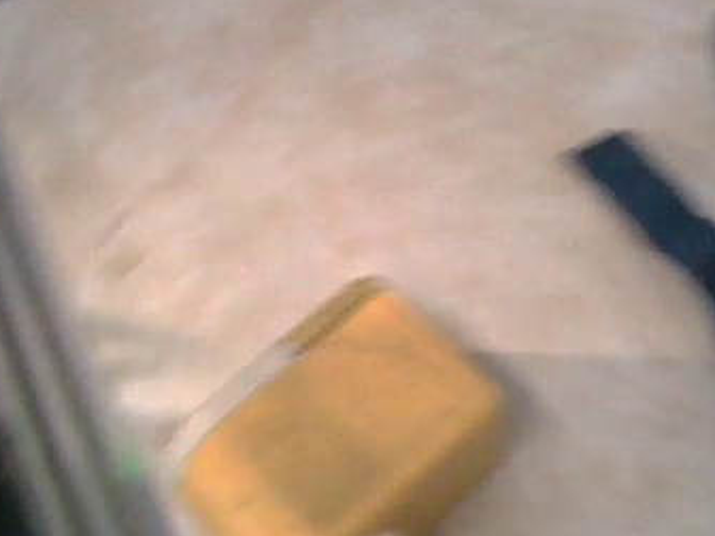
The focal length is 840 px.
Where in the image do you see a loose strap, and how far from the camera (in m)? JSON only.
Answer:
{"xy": [696, 258], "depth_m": 0.279}

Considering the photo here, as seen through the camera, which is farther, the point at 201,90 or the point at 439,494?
the point at 201,90

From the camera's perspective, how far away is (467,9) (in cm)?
38.2

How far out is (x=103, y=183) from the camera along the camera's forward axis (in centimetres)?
35.7

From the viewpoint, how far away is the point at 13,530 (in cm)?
27.1

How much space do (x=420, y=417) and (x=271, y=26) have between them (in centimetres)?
24.0

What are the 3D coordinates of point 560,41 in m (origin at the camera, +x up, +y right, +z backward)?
(0.097, 0.087, -0.361)

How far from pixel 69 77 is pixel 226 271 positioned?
148 millimetres

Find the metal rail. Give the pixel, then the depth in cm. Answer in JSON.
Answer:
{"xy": [47, 428], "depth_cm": 29.8}

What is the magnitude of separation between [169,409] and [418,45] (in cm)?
19.3

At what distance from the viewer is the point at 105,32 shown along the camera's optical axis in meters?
0.42

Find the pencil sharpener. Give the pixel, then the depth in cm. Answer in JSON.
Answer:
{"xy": [337, 458], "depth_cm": 21.8}

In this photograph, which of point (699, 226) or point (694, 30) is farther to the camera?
point (694, 30)

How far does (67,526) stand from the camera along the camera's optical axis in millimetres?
273

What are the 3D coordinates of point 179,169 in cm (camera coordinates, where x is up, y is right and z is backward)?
(4.1, -7.4, -35.5)

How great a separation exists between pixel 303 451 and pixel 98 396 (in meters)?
0.11

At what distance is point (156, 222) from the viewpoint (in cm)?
34.0

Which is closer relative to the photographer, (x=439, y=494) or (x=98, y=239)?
(x=439, y=494)

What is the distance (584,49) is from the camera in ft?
1.17

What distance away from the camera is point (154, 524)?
0.27m

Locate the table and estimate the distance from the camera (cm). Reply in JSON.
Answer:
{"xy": [337, 67], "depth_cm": 37.4}
